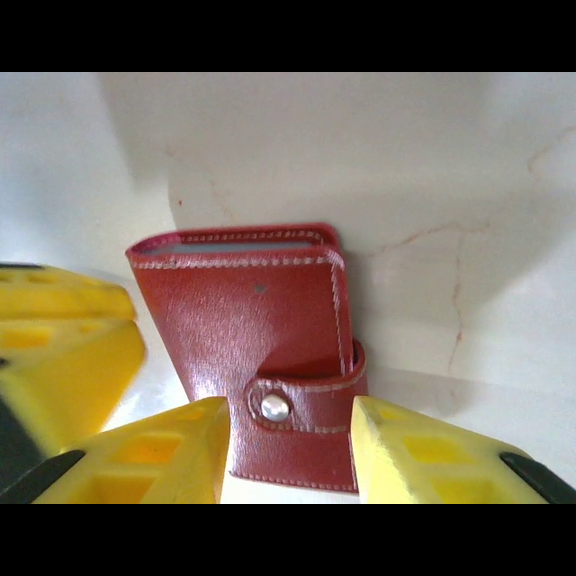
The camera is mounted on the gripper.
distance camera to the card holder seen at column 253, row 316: 10.7 centimeters.
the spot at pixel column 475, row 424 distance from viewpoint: 11.8 centimeters.
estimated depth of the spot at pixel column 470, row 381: 11.0 centimeters.
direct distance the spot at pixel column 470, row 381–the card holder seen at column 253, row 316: 7.1 centimeters.
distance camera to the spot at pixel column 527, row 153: 7.6 centimeters.
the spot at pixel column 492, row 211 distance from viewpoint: 8.4 centimeters.
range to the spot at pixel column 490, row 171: 8.1 centimeters.
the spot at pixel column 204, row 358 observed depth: 12.2 centimeters.
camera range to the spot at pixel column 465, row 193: 8.5 centimeters.
